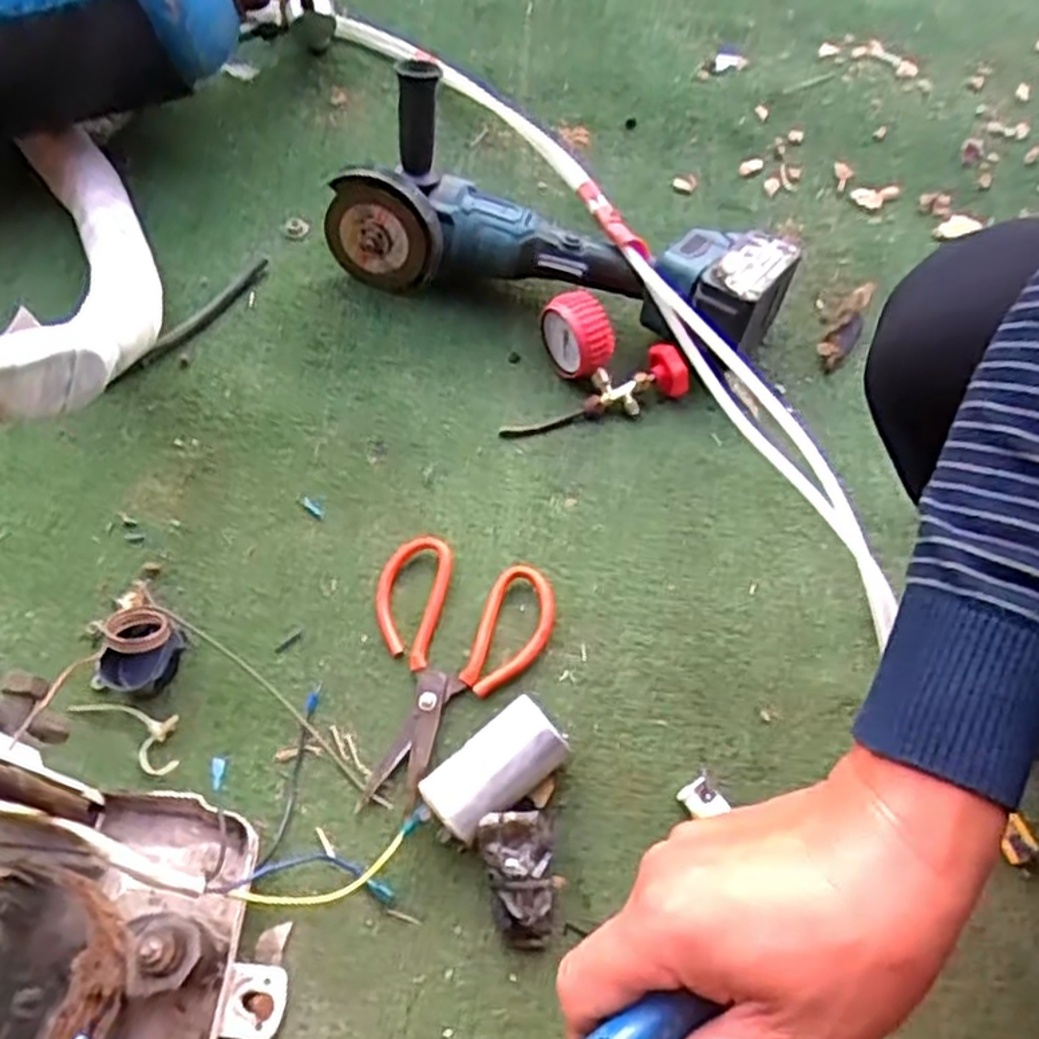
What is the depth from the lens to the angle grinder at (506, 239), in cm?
70.5
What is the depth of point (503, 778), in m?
0.547
